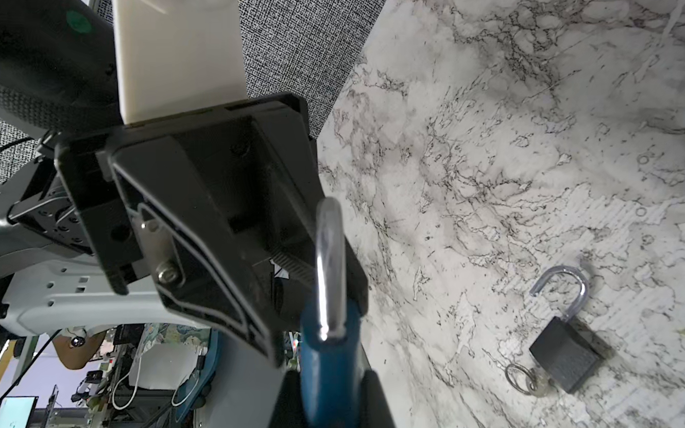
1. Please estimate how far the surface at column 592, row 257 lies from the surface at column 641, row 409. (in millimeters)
79 mm
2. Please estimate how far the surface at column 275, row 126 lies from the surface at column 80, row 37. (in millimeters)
111 mm
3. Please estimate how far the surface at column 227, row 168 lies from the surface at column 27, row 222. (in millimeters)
198 mm
